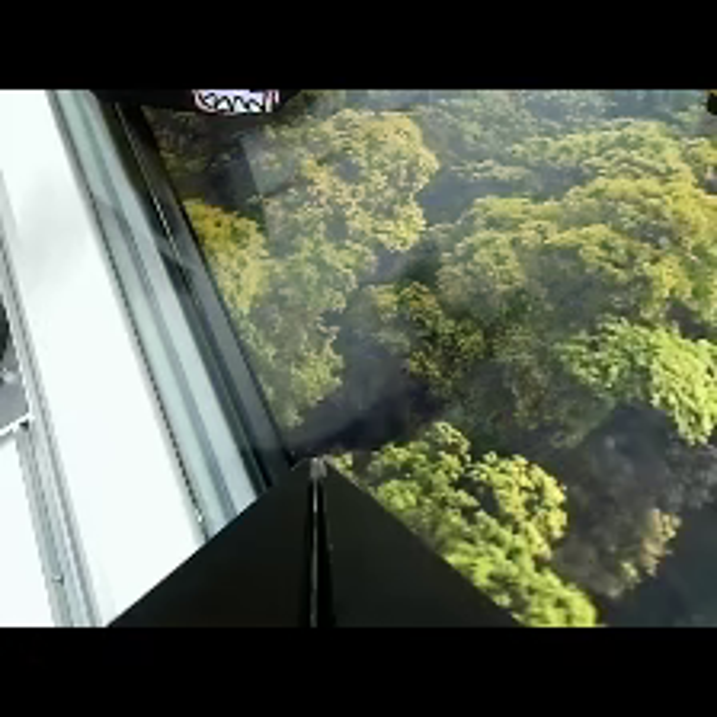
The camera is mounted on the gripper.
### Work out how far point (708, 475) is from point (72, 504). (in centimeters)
38.0 centimeters

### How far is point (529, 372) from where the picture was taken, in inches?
15.5 inches

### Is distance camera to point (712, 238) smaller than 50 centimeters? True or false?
true

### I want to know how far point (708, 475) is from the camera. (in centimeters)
33.9 centimeters

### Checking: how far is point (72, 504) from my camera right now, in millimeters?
496 millimeters

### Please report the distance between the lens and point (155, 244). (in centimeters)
56.4 centimeters

